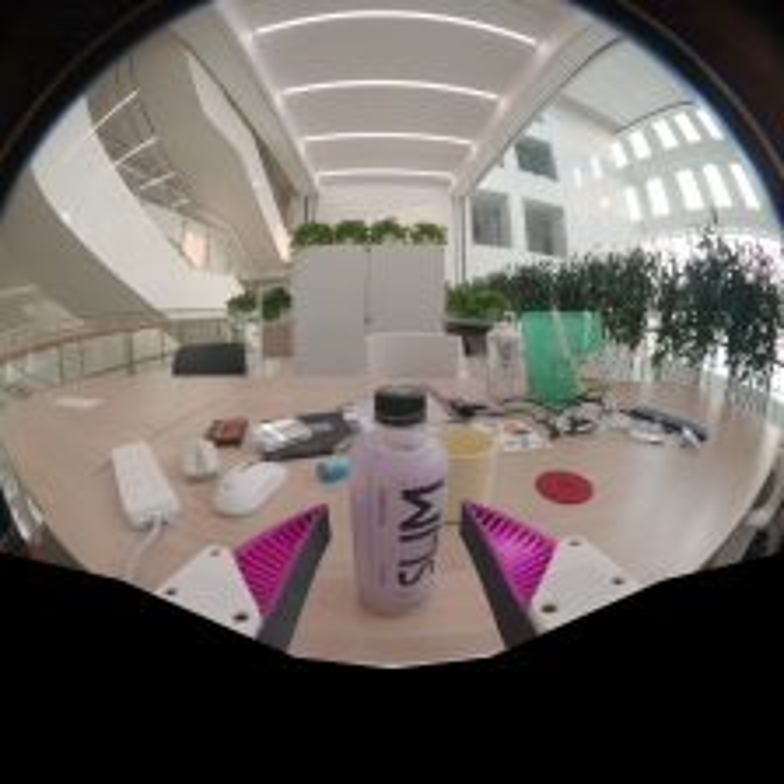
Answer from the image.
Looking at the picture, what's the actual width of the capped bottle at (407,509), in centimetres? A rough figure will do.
I'd put it at 6 cm.
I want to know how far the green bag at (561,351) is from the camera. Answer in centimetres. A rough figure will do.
Depth: 76 cm.
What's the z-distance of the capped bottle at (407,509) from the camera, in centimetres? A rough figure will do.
Somewhere near 16 cm.
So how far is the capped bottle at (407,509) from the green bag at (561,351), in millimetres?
It's about 773 mm.
